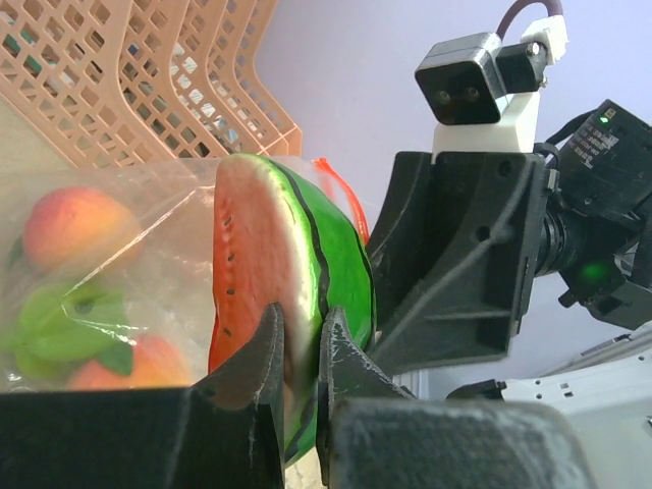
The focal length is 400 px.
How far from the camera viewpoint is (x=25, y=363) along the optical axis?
219 mm

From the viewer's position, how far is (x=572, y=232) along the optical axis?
0.831 feet

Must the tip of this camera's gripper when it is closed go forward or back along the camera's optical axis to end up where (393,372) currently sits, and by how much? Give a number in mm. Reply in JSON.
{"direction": "forward", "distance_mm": 22}

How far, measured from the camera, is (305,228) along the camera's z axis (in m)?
0.144

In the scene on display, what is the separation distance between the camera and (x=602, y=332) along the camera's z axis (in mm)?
710

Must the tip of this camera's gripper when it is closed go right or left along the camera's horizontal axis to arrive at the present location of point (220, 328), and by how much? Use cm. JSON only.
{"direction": "left", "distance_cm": 3.6}

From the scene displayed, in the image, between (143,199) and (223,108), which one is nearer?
(143,199)

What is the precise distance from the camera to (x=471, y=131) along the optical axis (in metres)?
0.219

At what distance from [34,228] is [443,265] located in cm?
26.1

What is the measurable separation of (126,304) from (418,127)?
0.486 metres

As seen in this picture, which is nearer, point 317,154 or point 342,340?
point 342,340

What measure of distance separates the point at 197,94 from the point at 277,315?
43.4cm

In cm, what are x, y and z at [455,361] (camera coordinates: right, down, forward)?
(5.9, 5.3, 18.6)

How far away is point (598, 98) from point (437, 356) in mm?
548

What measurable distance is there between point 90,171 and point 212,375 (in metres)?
0.360

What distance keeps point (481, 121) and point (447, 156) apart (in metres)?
0.025

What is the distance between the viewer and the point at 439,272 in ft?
0.588

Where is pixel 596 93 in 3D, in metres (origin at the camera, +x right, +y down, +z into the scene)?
(0.368, -0.215, 0.543)

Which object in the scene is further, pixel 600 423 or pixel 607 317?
pixel 600 423

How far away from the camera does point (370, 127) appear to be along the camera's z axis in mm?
637

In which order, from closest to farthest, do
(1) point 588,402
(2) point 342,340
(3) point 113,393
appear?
(3) point 113,393
(2) point 342,340
(1) point 588,402

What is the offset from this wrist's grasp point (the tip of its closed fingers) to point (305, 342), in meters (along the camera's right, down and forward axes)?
(0.000, 0.003, -0.031)

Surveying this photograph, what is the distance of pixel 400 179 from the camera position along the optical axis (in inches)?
8.82

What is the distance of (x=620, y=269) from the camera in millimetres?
257

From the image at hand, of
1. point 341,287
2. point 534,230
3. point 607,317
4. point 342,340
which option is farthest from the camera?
point 607,317

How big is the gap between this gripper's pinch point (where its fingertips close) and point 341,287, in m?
0.019

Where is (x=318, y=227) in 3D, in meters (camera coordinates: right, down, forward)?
(-0.005, -0.008, 0.153)
